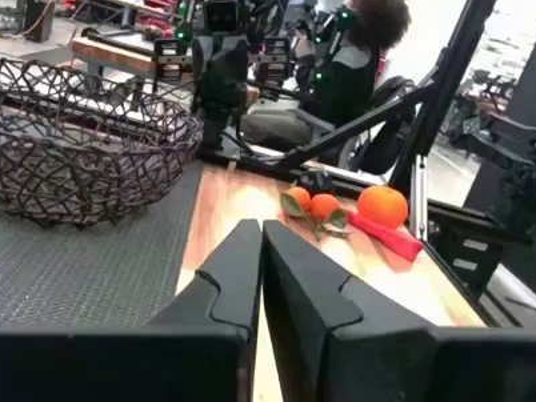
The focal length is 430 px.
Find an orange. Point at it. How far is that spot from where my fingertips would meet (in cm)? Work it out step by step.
Where the fingertips would meet: at (268, 241), depth ≈ 11.0 cm
Orange: at (383, 206), depth ≈ 66.5 cm
Forward = object depth − fingertip depth = 66.5 − 11.0 = 55.5 cm
Right of the fingertips ≈ 22.9 cm
Down from the fingertips ≈ 4.5 cm
Distance = √(forward² + right² + down²) = √(55.5² + 22.9² + 4.5²) = 60.2 cm
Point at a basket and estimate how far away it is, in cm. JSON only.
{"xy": [67, 153], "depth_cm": 38.8}
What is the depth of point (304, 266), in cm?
7.8
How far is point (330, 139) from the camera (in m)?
0.756
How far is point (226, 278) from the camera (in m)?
0.072
